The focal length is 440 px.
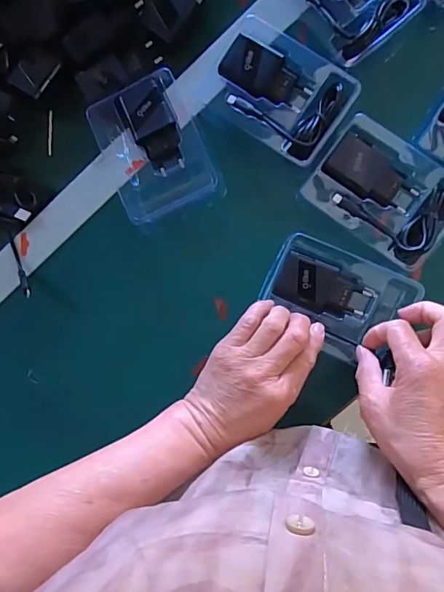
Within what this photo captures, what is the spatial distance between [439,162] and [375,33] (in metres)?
0.123

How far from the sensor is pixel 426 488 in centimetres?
29.1

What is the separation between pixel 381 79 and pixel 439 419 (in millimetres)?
301

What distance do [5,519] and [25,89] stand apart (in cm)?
36.8

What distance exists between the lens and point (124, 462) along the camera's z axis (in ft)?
1.042

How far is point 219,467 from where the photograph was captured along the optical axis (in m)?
0.321

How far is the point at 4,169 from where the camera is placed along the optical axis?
1.461 feet

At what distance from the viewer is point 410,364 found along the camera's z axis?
1.014 feet

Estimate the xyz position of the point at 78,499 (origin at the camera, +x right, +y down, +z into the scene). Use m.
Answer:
(-0.096, 0.136, 0.293)

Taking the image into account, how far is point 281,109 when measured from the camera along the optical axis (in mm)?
384

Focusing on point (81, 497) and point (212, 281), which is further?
point (212, 281)

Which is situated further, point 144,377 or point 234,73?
point 144,377

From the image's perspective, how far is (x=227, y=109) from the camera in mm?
398

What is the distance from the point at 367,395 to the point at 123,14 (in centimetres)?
40.1

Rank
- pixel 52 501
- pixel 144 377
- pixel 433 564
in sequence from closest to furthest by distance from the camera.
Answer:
1. pixel 433 564
2. pixel 52 501
3. pixel 144 377

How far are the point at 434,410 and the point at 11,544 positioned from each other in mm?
283

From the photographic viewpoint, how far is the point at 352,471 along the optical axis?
335mm

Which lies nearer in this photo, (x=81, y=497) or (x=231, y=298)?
(x=81, y=497)

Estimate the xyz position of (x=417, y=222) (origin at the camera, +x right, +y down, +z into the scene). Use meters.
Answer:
(0.168, -0.063, 0.376)

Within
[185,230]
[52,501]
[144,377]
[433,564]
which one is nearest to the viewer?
[433,564]

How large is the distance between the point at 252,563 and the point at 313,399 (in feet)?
0.894

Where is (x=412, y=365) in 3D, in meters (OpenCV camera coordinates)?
(0.134, 0.049, 0.308)

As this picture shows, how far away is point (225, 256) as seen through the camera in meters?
0.448
